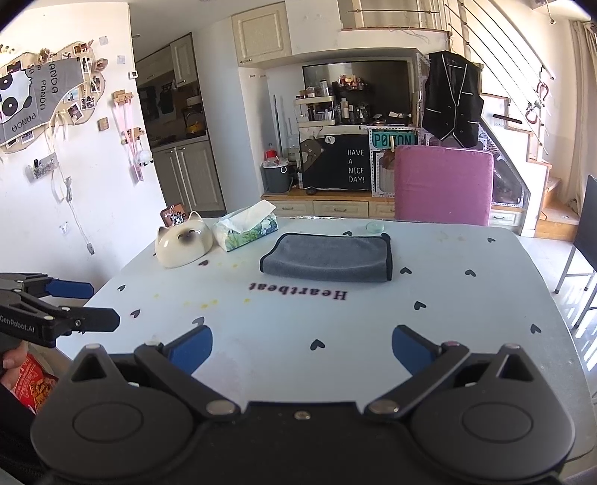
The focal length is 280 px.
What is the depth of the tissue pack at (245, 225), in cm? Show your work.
Physical span ~ 18.2 cm
Opposite edges: (215, 239), (273, 213)
Span in the image = sqrt((273 - 215)**2 + (239 - 213)**2) = 64 px
Depth = focal length * physical span / span in the image = 280 * 18.2 / 64 = 79.6 cm
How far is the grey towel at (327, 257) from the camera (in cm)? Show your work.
Physical span ~ 30.0 cm
Opposite edges: (263, 257), (391, 257)
Span in the image = 391 - 263 = 128 px
Depth = focal length * physical span / span in the image = 280 * 30.0 / 128 = 65.6 cm
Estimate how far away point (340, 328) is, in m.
0.490
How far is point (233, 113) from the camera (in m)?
2.132
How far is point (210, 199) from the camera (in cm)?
276.2
